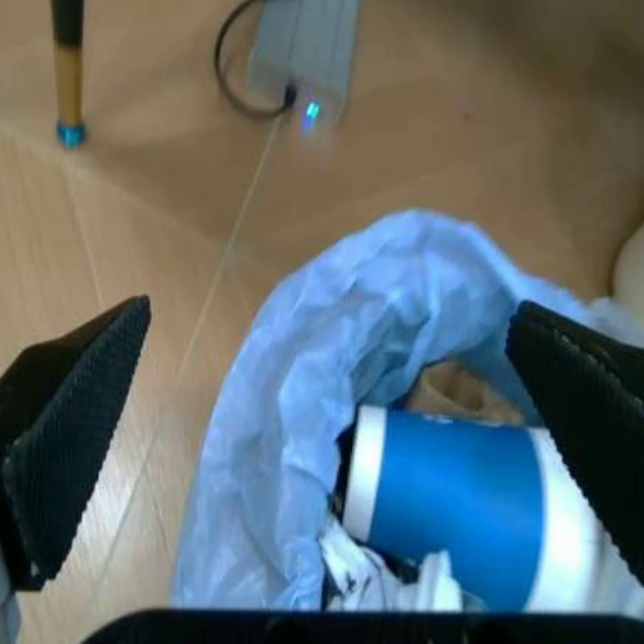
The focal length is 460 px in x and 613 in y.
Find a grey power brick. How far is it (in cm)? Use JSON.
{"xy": [303, 47], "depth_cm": 62.7}
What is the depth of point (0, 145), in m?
0.52
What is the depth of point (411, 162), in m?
0.65
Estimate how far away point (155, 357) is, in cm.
48.1
